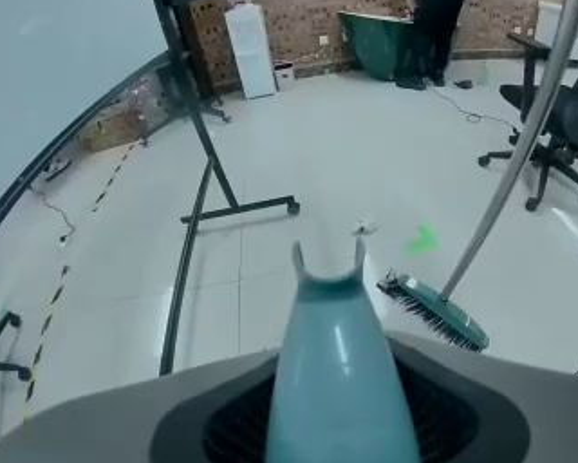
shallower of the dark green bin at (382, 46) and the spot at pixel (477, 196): spot at pixel (477, 196)
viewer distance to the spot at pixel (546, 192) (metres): 1.03
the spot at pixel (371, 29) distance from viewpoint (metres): 1.89
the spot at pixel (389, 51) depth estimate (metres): 1.99
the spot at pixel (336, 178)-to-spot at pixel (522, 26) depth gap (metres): 0.66
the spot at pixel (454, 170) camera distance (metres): 1.27
